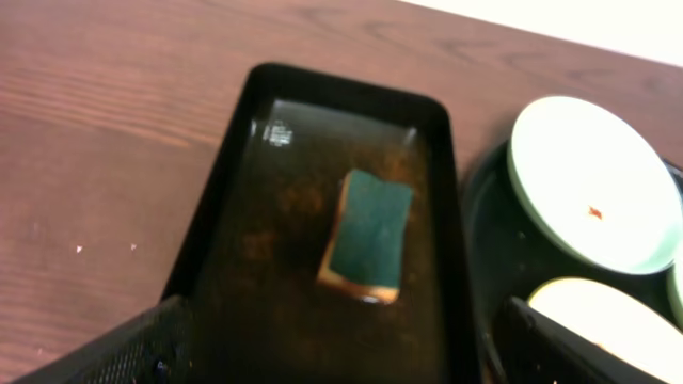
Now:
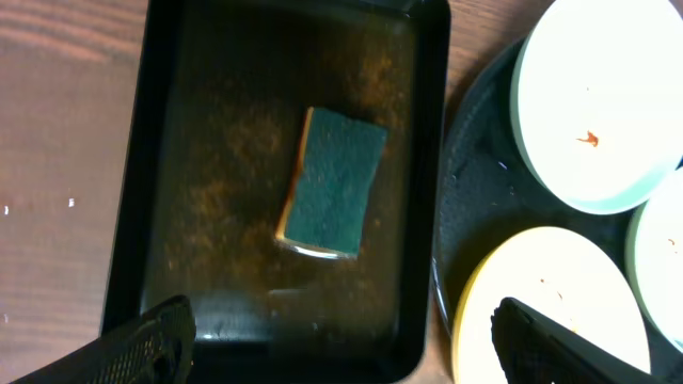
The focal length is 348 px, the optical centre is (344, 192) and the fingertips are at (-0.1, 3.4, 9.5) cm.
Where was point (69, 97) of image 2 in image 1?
[160, 169]
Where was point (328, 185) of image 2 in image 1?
[366, 229]
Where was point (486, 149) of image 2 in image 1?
[500, 224]
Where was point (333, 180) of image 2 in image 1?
[370, 226]
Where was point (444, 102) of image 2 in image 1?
[457, 182]
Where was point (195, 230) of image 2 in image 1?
[243, 273]
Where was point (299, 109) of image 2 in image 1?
[337, 182]
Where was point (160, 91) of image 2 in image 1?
[230, 161]
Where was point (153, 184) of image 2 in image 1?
[212, 229]
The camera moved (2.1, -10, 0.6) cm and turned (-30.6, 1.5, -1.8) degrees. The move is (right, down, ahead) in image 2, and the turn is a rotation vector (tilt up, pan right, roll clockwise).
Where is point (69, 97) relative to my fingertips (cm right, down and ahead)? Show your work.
In image 1: (160, 169)
Lens distortion: small
Corrected for the turn = (160, 169) rotated by (30.6, -1.5, 1.8) degrees = (111, -57)
Shift in y = -57 - 97 = -154 px
Pixels from centre = -57 - 192 = -249 px
Depth = (focal length * move down - pixels from centre * move ahead) / shift = (348 * (-10) - (-249) * 0.6) / (-154) = (-3480 - (-149.4)) / (-154) = -3330.6 / (-154) = 21.6 cm
Right of the camera ≈ -17.3 cm
Down from the camera ≈ -6.0 cm
Offset = (right, down, depth) - fingertips = (-17.3, -6.0, 21.6) - (-0.1, 3.4, 9.5) = (-17.2, -9.4, 12.1) cm
If I closed now, would that point be between the fingertips? no
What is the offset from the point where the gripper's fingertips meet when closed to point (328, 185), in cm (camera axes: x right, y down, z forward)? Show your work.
In image 1: (366, 229)
Lens distortion: small
Corrected for the turn = (366, 229) rotated by (30.6, -1.5, 1.8) degrees = (360, 34)
Shift in y = 34 - 185 = -151 px
Pixels from centre = 34 - 192 = -158 px
Depth = (focal length * move down - pixels from centre * move ahead) / shift = (348 * (-10) - (-158) * 0.6) / (-151) = (-3480 - (-94.8)) / (-151) = -3385.2 / (-151) = 22.4 cm
Right of the camera = (x - centre x) * depth / focal length = (328 - 344) * 22.4 / 348 = -1.0 cm
Down from the camera = (y - centre y) * depth / focal length = (185 - 192) * 22.4 / 348 = -0.5 cm
Offset = (right, down, depth) - fingertips = (-1.0, -0.5, 22.4) - (-0.1, 3.4, 9.5) = (-0.9, -3.9, 12.9) cm
If I closed now, would that point be between the fingertips? no
